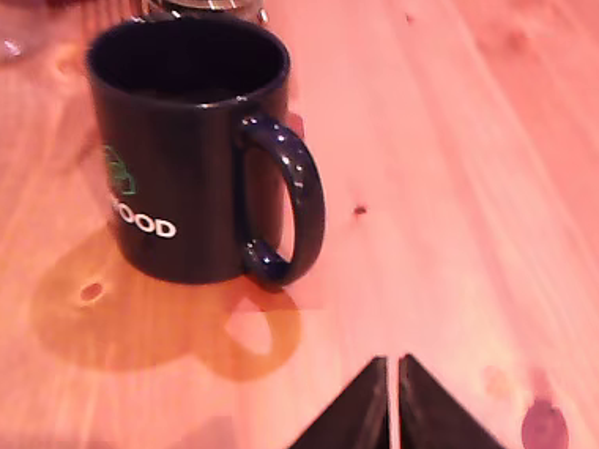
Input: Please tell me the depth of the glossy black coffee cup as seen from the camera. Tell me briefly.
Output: From where the picture was taken, the glossy black coffee cup is about 11.1in away.
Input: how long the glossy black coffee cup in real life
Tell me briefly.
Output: Lengthwise, the glossy black coffee cup comes in at around 4.8in.
